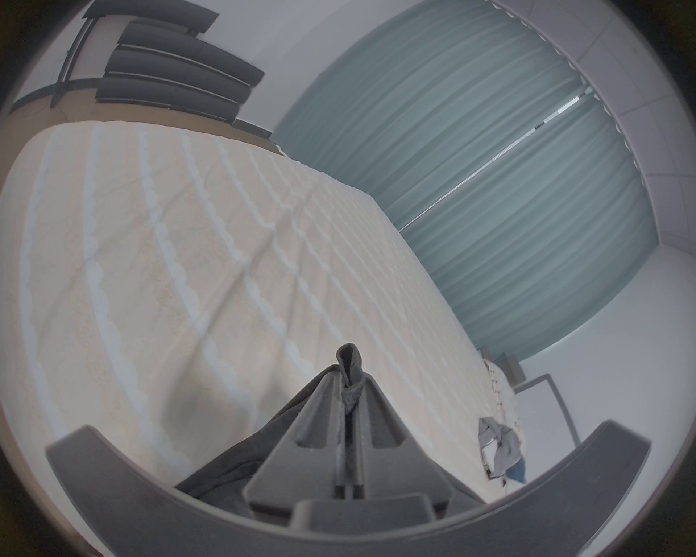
Of the point at 453,145 and the point at 365,157, which is a longer way from the camera? Answer in a sentence.
Measured from the camera, the farther of the point at 453,145 and the point at 365,157 is the point at 365,157.
Verify: the point at 261,176 has smaller depth from the camera than the point at 237,336. Yes or no?
No
I'd like to know the distance between the point at 263,384 and the point at 175,256. Answer in centimetres. Answer in a sentence.
From the point at 263,384 to the point at 175,256 it is 15.4 centimeters.
What depth does the camera see the point at 263,384 at? Answer in centimetres. Answer in a sentence.
From where the picture was taken, the point at 263,384 is about 15.3 centimeters away.
The point at 481,254 is how far from the point at 261,176? Answer in centimetres. Answer in a sentence.
The 3D distance between the point at 261,176 and the point at 481,254 comes to 155.5 centimeters.
